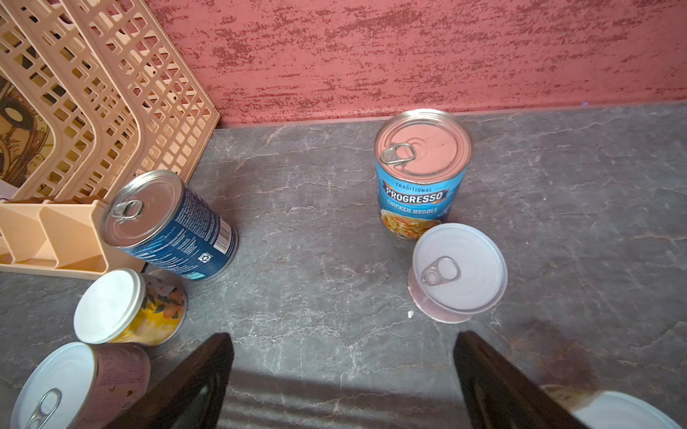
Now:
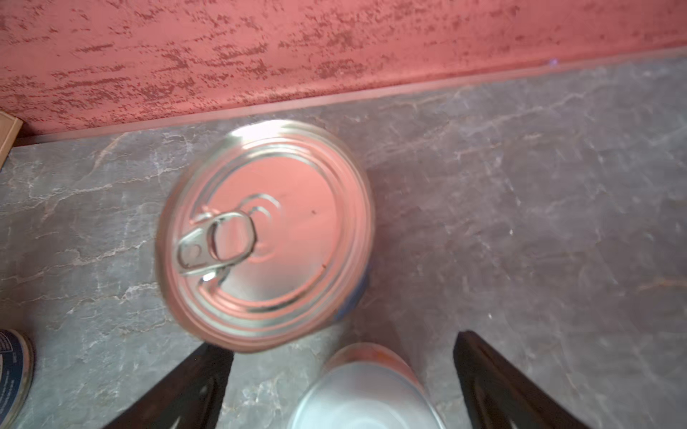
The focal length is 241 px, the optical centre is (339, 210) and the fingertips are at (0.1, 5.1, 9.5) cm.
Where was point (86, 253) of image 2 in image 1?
[265, 188]
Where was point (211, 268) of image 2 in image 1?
[398, 160]
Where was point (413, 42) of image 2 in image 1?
[481, 84]
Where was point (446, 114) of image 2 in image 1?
[501, 129]
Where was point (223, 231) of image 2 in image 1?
[400, 150]
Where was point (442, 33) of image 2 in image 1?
[501, 79]
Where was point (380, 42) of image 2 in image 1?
[459, 82]
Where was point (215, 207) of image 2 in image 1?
[396, 141]
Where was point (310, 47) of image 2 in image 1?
[413, 83]
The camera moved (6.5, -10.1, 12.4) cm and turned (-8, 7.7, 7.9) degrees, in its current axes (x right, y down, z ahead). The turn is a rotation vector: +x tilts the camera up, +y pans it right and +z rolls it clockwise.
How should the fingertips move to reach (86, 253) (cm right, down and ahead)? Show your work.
Match in image 1: (265, 188)
Lens distortion: small
With the camera's turn undone = (265, 188) rotated by (8, -7.7, -7.9) degrees = (221, 165)
Parallax in x = 221 - 86 = 135 px
Pixels from centre = 221 - 339 = -118 px
Depth = (focal length × move right - pixels from centre × move ahead) / parallax = (241 × 6.5 - (-118) × 12.4) / 135 = (1566.5 - (-1463.2)) / 135 = 3029.7 / 135 = 22.4 cm
Right of the camera ≈ -23.5 cm
Down from the camera ≈ 3.8 cm
From the fingertips = (right, down, depth) - fingertips = (-23.5, 3.8, 22.4) - (0.1, 5.1, 9.5) = (-23.6, -1.3, 12.9) cm
Would the fingertips close on that exact spot? no
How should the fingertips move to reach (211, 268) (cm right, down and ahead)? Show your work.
Match in image 1: (398, 160)
Lens distortion: small, but non-square pixels can throw off triangulation
Depth ≈ 9.0 cm
Right of the camera ≈ -4.8 cm
Down from the camera ≈ 2.0 cm
From the fingertips = (right, down, depth) - fingertips = (-4.8, 2.0, 9.0) - (0.1, 5.1, 9.5) = (-4.9, -3.1, -0.5) cm
Would the fingertips close on that exact spot? no
